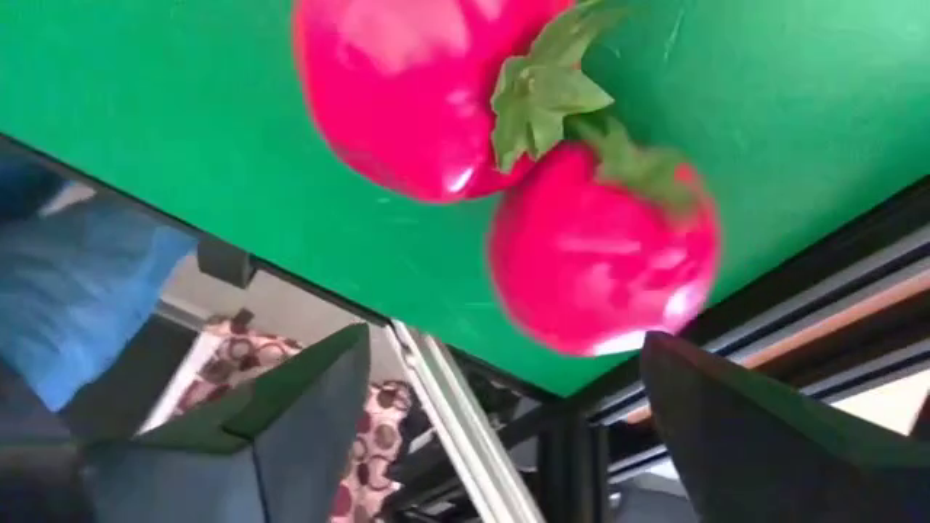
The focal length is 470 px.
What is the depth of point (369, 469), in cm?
169.5
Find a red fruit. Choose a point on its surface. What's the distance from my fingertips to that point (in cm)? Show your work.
Where the fingertips would meet: at (510, 344), depth ≈ 10.9 cm
Red fruit: at (602, 268), depth ≈ 11.6 cm
Ahead = object depth - fingertip depth = 11.6 - 10.9 = 0.7 cm
Right of the fingertips ≈ 2.3 cm
Down from the fingertips ≈ -1.8 cm
Straight-line distance = sqrt(ahead^2 + right^2 + down^2) = sqrt(0.7^2 + 2.3^2 + (-1.8)^2) = 3.0 cm
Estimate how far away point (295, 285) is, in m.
0.237
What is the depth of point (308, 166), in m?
0.184
